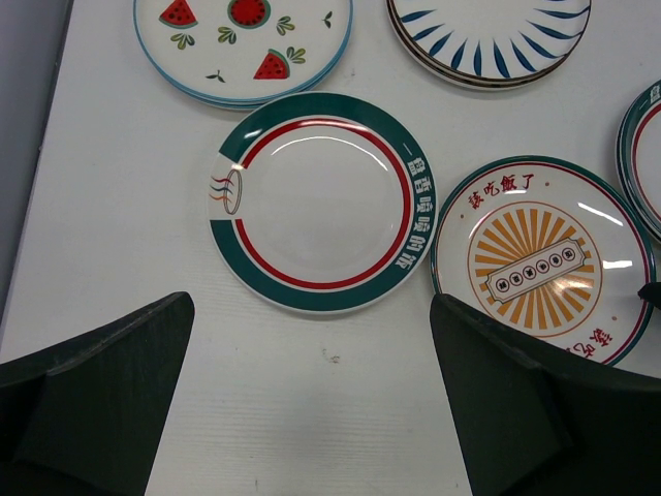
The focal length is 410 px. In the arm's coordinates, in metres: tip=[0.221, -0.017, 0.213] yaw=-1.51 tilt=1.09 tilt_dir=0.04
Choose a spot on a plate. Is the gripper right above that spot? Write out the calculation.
Plate: at (556, 262)
Spot straight below the gripper: (310, 323)
Offset right in the image ≈ 0.224 m
Offset up in the image ≈ 0.056 m
Image right, in the arm's axes = (cos(yaw), sin(yaw)) = (cos(-1.51), sin(-1.51)) = (0.061, -0.998)
Image up, in the arm's axes = (-sin(yaw), cos(yaw)) = (0.998, 0.061)
Move = offset right · image right + offset up · image up = 0.224 · (0.061, -0.998) + 0.056 · (0.998, 0.061) = (0.070, -0.220) m
Target = tip + move = (0.221, -0.017) + (0.070, -0.220) = (0.291, -0.237) m
Length of the move = √(0.070² + (-0.220)²) = 0.231 m
Lined up (within 0.02 m)? 0.231 ≥ 0.02, so no
